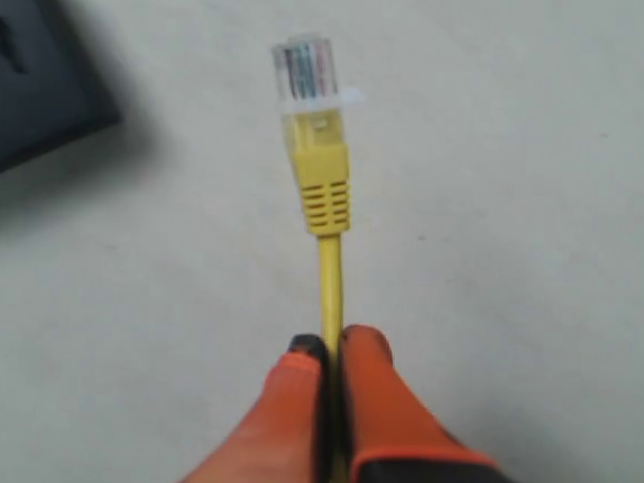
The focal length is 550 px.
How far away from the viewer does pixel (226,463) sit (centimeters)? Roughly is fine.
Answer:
7 cm.
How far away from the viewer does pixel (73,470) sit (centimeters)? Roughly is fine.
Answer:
19 cm.
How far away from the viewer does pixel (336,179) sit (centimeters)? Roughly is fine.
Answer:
11 cm.
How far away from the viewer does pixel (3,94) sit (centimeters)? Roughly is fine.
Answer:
16 cm.
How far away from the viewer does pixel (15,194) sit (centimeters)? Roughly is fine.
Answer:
18 cm.
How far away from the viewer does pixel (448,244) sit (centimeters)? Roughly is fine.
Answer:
20 cm.
